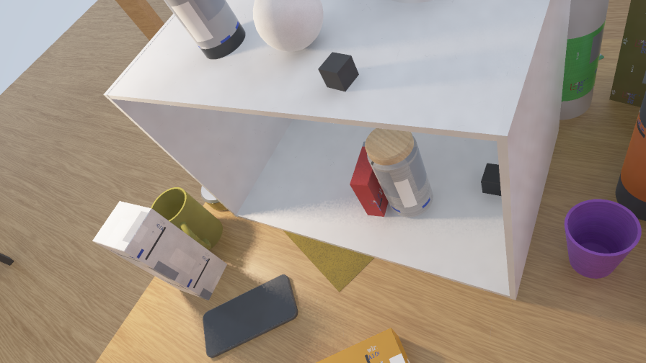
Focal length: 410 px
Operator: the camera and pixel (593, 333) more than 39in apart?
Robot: No.
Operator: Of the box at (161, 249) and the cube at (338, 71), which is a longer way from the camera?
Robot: box
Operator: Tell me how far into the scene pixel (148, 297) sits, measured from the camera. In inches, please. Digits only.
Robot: 28.6
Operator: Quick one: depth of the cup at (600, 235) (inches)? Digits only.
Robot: 19.1
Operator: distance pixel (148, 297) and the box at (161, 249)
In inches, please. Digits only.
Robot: 7.8
